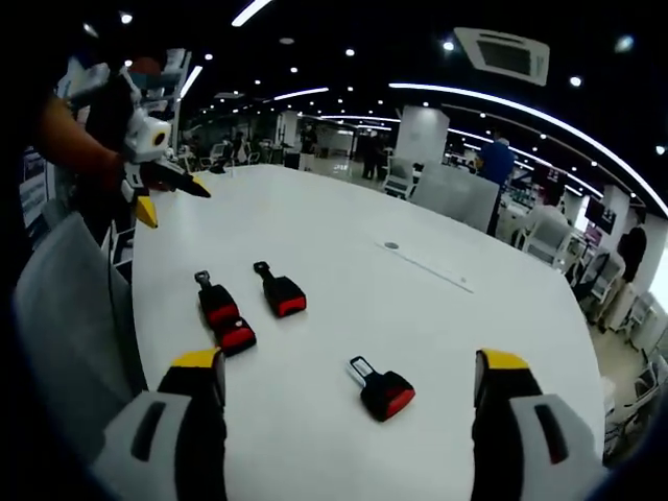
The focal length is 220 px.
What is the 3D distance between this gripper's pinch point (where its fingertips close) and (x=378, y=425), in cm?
14.0

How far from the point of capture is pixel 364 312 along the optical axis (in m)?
0.349

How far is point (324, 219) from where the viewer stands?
69.8cm

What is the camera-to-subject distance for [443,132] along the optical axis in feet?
15.989

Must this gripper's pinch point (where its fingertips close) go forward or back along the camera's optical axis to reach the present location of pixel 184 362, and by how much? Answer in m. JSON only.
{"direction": "back", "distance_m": 0.041}

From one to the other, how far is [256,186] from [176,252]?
71.4 centimetres

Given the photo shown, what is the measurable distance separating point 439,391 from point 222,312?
309mm

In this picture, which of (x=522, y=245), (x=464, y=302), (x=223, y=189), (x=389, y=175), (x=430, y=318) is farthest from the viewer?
(x=389, y=175)

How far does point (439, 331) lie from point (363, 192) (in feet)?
3.175

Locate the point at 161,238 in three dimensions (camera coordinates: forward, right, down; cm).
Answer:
(45.0, -49.3, -4.7)

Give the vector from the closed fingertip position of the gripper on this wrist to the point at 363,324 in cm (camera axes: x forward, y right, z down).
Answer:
(20.0, 2.9, 4.4)

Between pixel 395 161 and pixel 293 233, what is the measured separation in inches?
121.30

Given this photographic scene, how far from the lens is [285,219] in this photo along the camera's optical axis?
65.8cm

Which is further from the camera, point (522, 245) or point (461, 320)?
point (522, 245)

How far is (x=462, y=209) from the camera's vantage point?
1.023 m

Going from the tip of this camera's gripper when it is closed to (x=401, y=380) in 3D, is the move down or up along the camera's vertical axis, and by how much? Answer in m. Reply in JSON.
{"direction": "down", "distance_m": 0.078}

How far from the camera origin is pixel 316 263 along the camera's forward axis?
0.461 metres

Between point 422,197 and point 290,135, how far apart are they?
21.080 feet

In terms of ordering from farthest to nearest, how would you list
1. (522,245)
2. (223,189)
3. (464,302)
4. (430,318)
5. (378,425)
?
(522,245) > (223,189) > (464,302) > (430,318) > (378,425)

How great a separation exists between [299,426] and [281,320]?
0.526ft

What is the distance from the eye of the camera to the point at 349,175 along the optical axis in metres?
5.605

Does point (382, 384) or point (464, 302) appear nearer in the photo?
point (382, 384)

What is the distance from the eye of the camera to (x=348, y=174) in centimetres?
563.8

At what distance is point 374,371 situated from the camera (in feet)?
0.788

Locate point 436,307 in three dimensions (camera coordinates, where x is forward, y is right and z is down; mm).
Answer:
(380, 179, 98)

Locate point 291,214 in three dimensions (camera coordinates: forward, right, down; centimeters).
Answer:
(70.8, -16.6, -13.6)

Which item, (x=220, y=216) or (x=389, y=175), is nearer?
(x=220, y=216)
